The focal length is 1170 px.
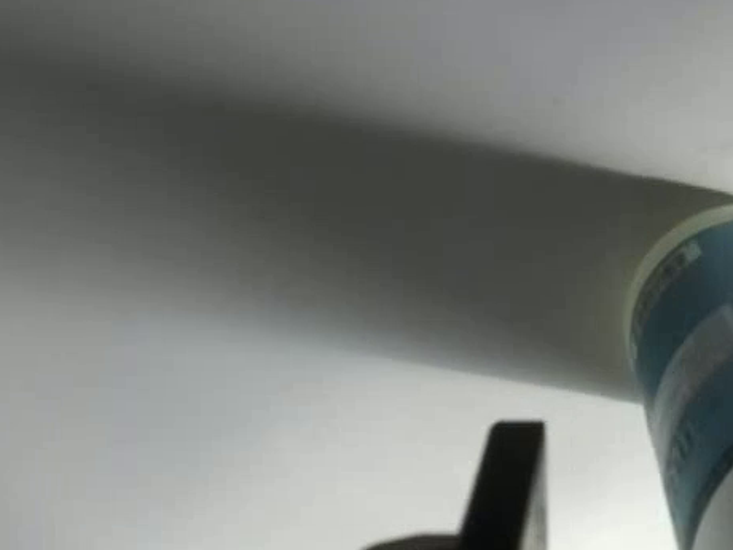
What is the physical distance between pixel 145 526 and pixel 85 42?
0.129 meters

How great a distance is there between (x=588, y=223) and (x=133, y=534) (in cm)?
15.2

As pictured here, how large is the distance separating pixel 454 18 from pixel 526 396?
10.0cm

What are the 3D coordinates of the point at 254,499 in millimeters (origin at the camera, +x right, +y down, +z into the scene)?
(-30, 62, 331)

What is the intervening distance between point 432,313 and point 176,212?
0.068 meters

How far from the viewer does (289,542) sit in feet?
1.095

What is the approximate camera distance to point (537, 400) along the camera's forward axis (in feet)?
1.026

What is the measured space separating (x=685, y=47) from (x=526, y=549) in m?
0.185

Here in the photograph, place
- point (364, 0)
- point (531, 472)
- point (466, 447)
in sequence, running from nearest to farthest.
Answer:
point (531, 472) → point (364, 0) → point (466, 447)

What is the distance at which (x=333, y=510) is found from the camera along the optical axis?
32.9 centimetres

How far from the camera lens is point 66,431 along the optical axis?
33.3 cm

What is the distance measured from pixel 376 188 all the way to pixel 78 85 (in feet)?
0.243

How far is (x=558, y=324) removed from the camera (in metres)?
0.306

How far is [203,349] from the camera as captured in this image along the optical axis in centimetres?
32.2

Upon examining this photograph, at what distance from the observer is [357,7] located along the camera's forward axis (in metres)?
0.292

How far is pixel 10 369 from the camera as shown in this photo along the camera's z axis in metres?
0.330

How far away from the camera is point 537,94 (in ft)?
0.955

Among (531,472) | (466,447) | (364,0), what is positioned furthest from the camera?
(466,447)

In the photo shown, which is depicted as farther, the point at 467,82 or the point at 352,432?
the point at 352,432

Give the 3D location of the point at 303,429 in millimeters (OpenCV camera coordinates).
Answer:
(-16, 42, 324)

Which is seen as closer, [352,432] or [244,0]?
[244,0]

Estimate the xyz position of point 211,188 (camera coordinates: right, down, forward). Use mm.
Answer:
(-37, -21, 310)
